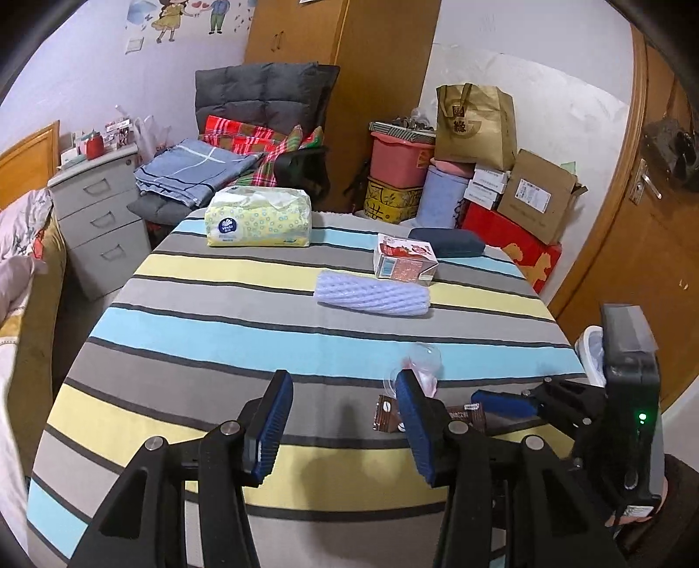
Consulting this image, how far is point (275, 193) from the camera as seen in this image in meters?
0.295

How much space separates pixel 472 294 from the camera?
31.6 centimetres

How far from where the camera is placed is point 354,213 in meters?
1.119

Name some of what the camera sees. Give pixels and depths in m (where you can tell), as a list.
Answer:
- wrapper (386, 415): 0.179 m
- white trash bin (589, 354)

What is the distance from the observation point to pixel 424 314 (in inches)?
10.61

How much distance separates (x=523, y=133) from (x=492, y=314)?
92.4cm

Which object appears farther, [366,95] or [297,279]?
[366,95]

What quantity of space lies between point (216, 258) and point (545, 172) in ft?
3.002

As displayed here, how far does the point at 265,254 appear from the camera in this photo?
0.302m

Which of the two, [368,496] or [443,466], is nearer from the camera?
[443,466]

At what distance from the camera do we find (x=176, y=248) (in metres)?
0.285

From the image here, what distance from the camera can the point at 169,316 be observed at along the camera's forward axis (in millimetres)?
207

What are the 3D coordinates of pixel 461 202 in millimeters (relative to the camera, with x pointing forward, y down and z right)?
(880, -388, 425)

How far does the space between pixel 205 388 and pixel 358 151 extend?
103.2 centimetres

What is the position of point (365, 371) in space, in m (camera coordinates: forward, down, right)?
(0.206, 0.051, 0.015)

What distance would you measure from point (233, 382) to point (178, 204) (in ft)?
1.671

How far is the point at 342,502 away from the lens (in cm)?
12.8

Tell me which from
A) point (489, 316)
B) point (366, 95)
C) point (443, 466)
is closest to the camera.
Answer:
point (443, 466)
